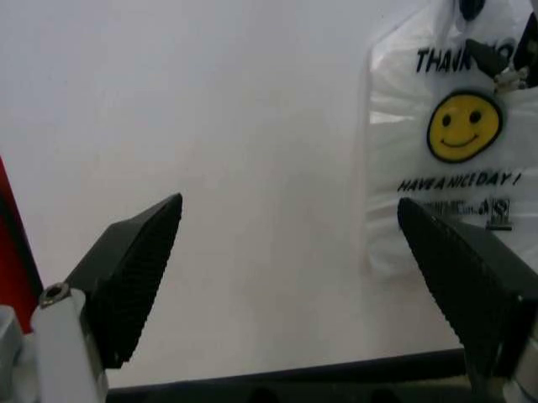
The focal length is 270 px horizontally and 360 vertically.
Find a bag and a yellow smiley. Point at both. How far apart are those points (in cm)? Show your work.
Bag: at (452, 146), depth: about 44.8 cm
Yellow smiley: at (466, 123), depth: about 44.7 cm
Difference in the image plane: about 3.6 cm
Depth difference = 44.8 - 44.7 = 0.1 cm
Total distance = sqrt(difference in the image plane^2 + depth difference^2) = sqrt(3.6^2 + 0.1^2) = 3.6 cm
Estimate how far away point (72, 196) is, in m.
0.494
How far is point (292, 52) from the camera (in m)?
0.438
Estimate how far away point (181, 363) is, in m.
0.584
